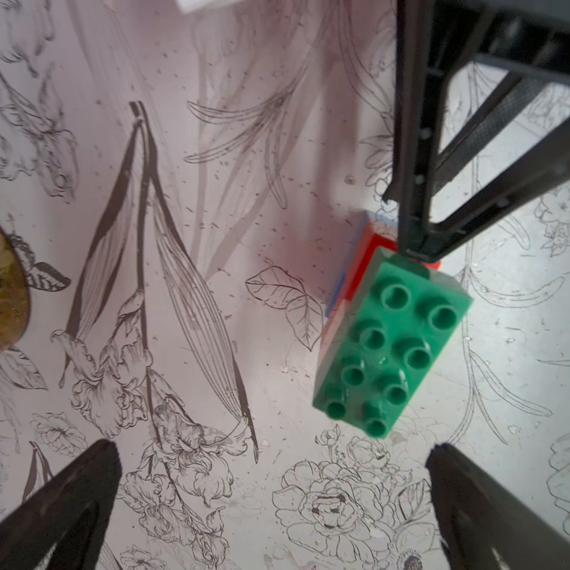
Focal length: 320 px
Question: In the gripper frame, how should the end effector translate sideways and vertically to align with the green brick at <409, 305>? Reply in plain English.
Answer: To center the green brick at <409, 305> on the tool axis, the gripper moves 4 centimetres to the right and 3 centimetres up.

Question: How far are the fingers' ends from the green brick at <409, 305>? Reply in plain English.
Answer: The green brick at <409, 305> sits 6 centimetres from the gripper's fingertips.

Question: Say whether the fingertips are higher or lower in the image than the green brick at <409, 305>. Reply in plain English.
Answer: In the image, the fingertips appear lower than the green brick at <409, 305>.

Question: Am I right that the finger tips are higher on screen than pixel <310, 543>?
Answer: Yes.

